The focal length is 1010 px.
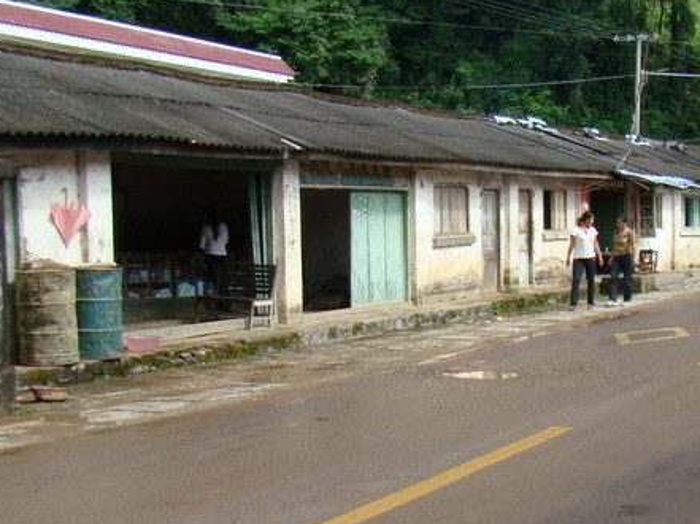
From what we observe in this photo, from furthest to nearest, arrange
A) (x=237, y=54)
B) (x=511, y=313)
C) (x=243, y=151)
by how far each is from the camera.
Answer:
(x=237, y=54), (x=511, y=313), (x=243, y=151)

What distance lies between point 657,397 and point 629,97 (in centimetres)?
4225

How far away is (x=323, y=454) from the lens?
782cm

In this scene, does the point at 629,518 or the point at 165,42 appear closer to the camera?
the point at 629,518

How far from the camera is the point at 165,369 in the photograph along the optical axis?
13.3 metres

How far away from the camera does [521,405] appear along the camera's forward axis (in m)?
9.60

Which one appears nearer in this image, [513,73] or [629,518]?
[629,518]

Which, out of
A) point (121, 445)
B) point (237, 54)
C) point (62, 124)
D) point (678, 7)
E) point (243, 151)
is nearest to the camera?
point (121, 445)

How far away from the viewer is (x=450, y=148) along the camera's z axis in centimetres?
2048

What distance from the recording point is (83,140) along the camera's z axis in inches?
505

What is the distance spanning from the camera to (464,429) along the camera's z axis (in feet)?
28.1

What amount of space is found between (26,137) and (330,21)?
27294 millimetres

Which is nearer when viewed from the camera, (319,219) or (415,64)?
(319,219)

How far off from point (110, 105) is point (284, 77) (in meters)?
9.84

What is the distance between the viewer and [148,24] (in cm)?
3701

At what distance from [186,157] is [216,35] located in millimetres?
24275

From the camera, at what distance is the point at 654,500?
6174mm

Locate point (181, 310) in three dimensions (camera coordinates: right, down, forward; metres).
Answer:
(-3.00, 0.89, 18.48)

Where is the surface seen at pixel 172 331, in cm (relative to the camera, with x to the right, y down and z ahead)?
(-253, 100, 1477)

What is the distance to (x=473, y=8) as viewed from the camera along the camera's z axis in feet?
149

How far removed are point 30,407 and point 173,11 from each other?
28564mm

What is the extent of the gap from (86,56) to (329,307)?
241 inches

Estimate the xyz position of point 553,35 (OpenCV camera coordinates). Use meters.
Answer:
(9.23, -10.23, 45.85)
